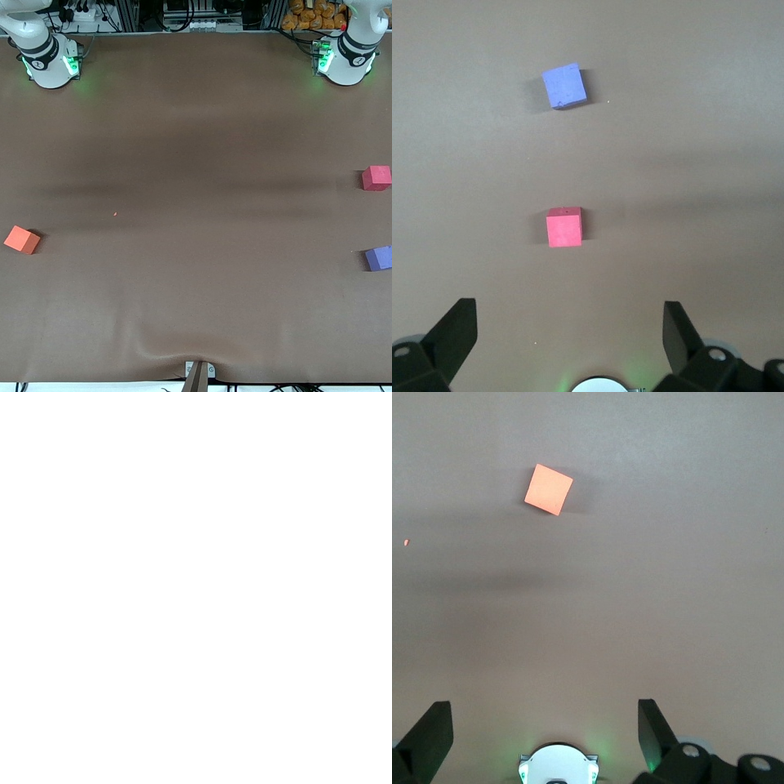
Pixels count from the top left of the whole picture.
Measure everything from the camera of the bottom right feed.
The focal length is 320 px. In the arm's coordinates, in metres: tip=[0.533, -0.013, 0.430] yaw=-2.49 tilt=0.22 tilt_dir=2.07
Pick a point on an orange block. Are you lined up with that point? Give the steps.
Orange block: pixel (549, 489)
Where the gripper would land: (565, 543)
Gap right in the picture ≈ -0.023 m
Gap up in the picture ≈ 0.095 m
Picture right, in the arm's axes = (cos(yaw), sin(yaw)) = (cos(-2.49), sin(-2.49)) = (-0.795, -0.606)
Picture up, in the arm's axes = (-sin(yaw), cos(yaw)) = (0.606, -0.795)
Move = gap right × picture right + gap up × picture up = -0.023 × (-0.795, -0.606) + 0.095 × (0.606, -0.795) = (0.076, -0.062) m
Goal = tip + move = (0.533, -0.013) + (0.076, -0.062) = (0.609, -0.075) m
Length of the move = √(0.076² + (-0.062)²) = 0.098 m
Lined up (within 0.02 m)? 0.098 ≥ 0.02, so no
